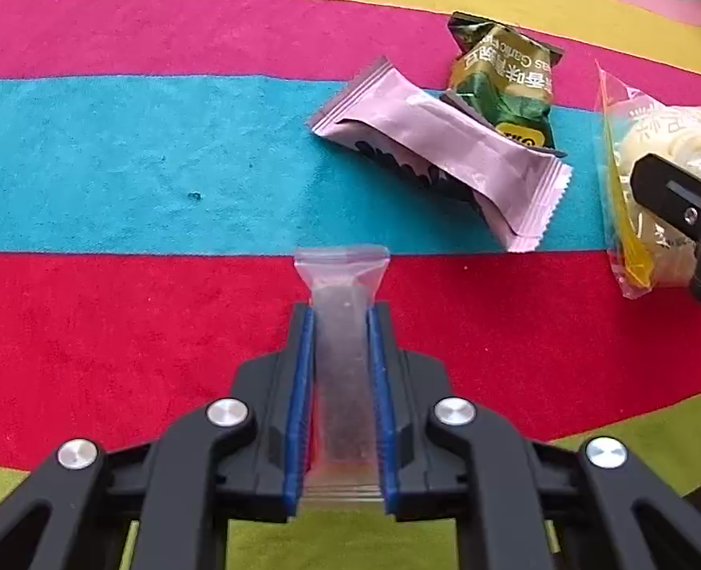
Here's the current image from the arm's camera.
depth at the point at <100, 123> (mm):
142
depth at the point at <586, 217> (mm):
178
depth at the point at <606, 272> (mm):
175
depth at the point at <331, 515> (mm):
135
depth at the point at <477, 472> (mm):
69
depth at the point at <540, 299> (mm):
165
